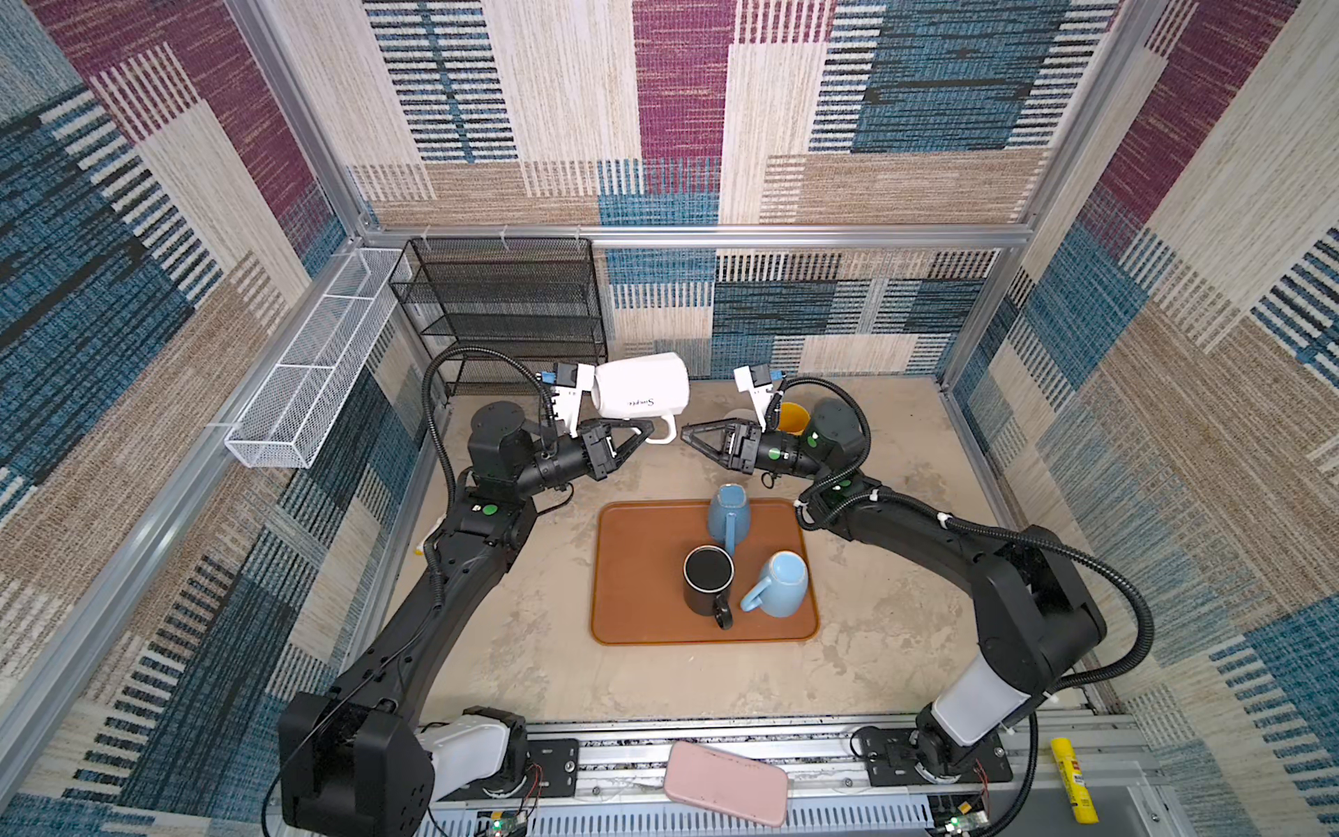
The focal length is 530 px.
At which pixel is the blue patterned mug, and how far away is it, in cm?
(730, 518), 91.1 cm
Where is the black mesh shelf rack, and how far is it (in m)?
(448, 289), 1.067 m
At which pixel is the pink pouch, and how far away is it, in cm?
(705, 778), 72.3 cm
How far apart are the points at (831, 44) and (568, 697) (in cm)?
103.3
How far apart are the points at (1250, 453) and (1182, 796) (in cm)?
48.3
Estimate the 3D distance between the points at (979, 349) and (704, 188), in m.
0.700
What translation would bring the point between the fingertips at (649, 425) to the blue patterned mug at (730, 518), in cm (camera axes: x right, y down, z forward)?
12.9, 15.6, 21.0
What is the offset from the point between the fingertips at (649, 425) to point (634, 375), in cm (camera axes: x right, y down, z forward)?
-1.8, -6.4, -2.6
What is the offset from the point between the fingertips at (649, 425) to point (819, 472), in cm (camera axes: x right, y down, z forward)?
21.6, 6.0, -3.3
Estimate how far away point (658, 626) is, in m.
0.869
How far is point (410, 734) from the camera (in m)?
0.409
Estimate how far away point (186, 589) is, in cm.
61.7
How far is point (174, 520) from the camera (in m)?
0.577
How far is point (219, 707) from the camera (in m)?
0.656
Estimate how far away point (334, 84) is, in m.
0.781
